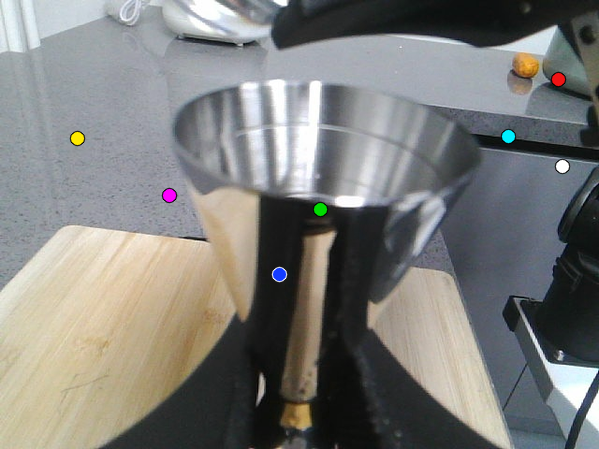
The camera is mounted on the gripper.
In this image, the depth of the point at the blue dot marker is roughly 3 inches.
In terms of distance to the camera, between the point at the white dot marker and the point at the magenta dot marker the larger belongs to the point at the white dot marker.
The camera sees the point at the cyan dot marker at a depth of 31 inches.
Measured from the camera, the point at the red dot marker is 37 inches away.
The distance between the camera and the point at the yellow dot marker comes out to 19 inches.
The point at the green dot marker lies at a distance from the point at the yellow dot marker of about 20 inches.
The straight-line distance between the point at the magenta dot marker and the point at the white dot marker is 27 inches.
